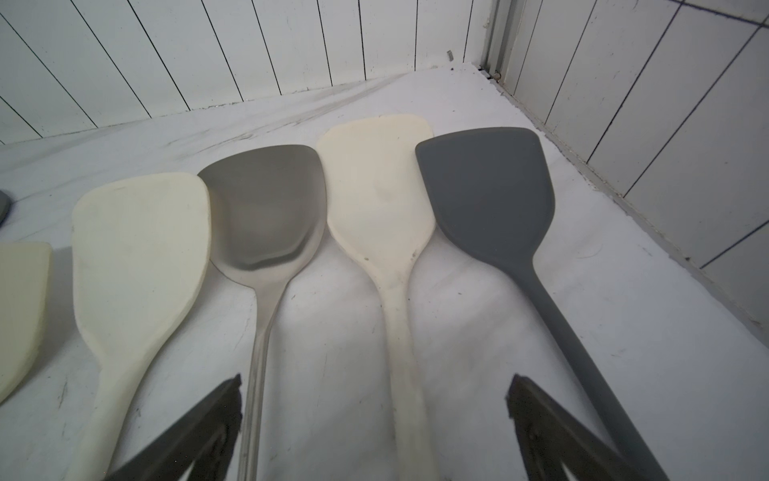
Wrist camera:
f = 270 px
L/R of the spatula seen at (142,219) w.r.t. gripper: left
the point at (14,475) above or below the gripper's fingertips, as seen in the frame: below
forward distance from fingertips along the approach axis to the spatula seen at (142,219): 10.1cm
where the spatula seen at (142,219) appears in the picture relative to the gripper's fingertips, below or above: above
